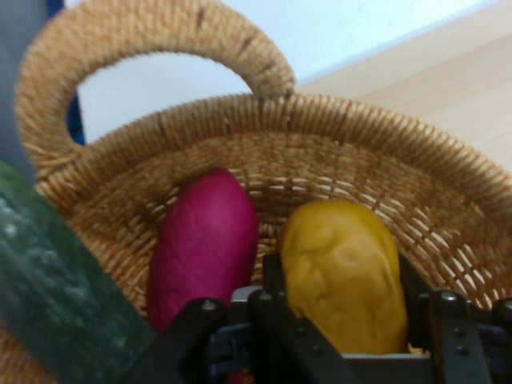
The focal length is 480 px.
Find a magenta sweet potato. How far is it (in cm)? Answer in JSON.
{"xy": [204, 241], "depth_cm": 20.9}
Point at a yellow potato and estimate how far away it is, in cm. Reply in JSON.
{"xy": [345, 241], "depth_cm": 16.1}
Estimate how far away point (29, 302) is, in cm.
16.8
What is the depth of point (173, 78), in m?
0.30
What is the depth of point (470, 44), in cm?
27.4
